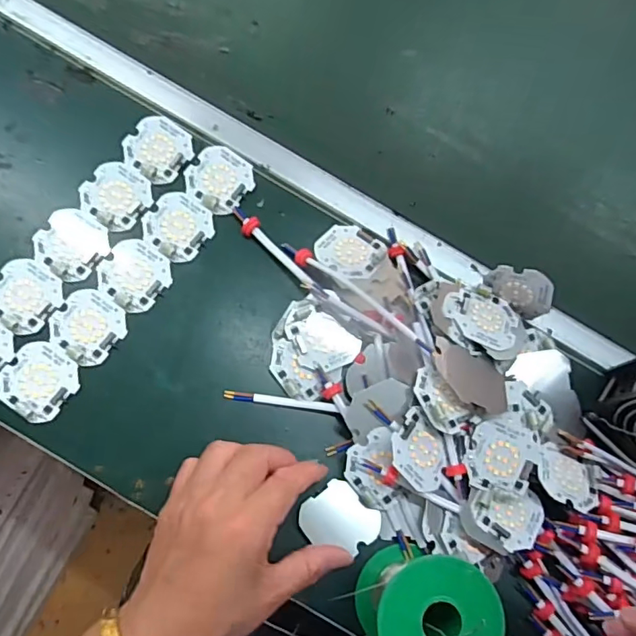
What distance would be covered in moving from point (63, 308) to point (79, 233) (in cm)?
5.6

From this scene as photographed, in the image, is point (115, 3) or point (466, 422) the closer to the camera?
point (466, 422)

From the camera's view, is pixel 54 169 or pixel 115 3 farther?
pixel 115 3

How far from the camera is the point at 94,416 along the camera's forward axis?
336 mm

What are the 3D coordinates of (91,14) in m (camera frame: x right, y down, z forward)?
(-0.178, -0.232, 0.444)

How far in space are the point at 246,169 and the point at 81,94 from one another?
0.449ft

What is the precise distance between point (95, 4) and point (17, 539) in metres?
0.758

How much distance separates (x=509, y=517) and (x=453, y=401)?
0.083m

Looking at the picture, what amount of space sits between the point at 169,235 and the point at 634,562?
38.3cm

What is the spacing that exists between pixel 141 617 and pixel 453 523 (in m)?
0.192

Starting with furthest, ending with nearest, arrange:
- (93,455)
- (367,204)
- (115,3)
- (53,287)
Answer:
(115,3) → (367,204) → (53,287) → (93,455)

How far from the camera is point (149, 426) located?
1.117 ft

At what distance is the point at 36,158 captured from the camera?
39.6cm

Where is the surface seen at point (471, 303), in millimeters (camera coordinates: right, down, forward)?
(108, -7, 367)

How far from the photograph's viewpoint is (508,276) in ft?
1.188

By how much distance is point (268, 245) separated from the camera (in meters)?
0.381

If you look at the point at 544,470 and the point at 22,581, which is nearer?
the point at 544,470

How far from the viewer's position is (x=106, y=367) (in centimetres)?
34.7

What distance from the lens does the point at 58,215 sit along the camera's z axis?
1.249 ft

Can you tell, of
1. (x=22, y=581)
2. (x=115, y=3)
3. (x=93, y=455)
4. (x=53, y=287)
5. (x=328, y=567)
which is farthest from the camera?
(x=22, y=581)

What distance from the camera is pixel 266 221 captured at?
40.0 centimetres

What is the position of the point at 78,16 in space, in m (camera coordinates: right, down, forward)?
(-0.187, -0.230, 0.443)

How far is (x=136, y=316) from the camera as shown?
36.1cm
